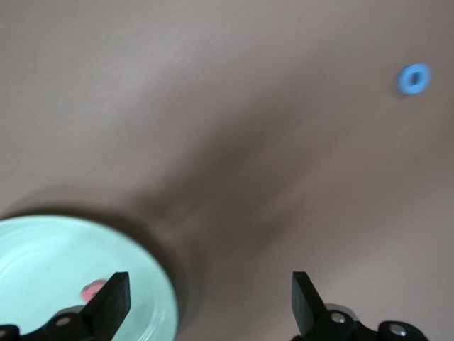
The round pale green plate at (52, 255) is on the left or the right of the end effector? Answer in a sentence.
To reach the round pale green plate at (52, 255), the hand has to go left.
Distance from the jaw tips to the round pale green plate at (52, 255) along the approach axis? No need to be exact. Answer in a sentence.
In the pointing direction, the distance still to close between the jaws and the round pale green plate at (52, 255) is 0.06 meters.
